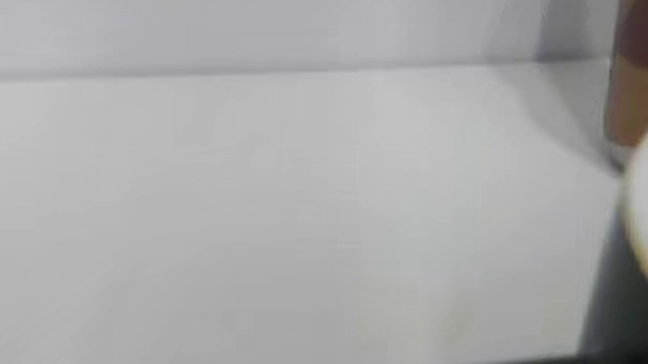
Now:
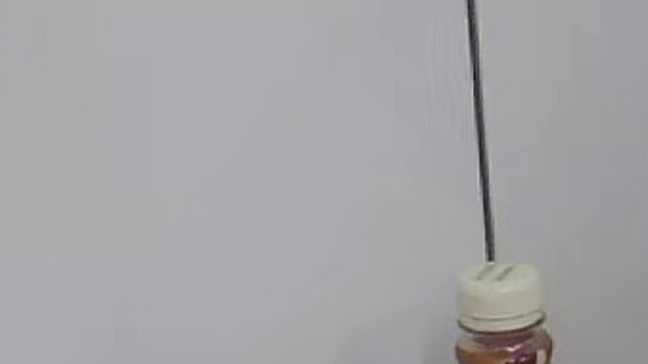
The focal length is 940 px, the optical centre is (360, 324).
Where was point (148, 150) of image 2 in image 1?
out of view
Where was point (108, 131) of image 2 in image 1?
out of view
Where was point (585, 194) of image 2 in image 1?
out of view
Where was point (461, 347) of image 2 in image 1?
out of view
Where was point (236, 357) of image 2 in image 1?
out of view
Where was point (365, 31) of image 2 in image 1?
out of view
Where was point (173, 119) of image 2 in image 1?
out of view
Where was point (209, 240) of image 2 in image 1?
out of view
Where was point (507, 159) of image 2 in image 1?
out of view
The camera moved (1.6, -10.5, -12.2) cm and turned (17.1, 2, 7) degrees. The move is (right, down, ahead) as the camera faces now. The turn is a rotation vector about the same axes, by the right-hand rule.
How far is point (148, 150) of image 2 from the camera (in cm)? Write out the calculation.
Match in image 1: out of view, so can't triangulate
Depth by eye: about 40.7 cm
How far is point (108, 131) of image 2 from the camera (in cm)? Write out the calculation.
Match in image 1: out of view, so can't triangulate
Depth by eye: about 40.3 cm
